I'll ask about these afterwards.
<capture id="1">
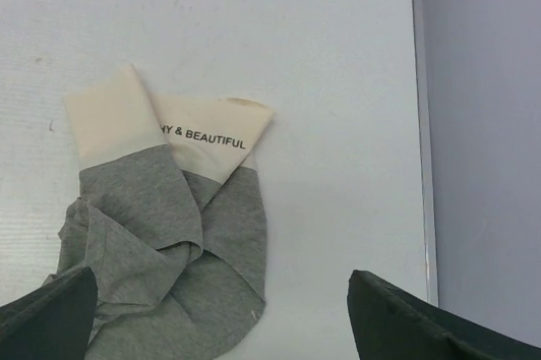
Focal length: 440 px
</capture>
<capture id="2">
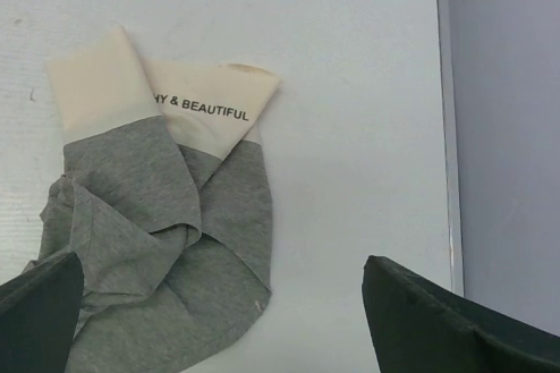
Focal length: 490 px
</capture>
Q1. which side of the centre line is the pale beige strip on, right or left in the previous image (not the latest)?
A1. left

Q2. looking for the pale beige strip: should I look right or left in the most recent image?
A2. left

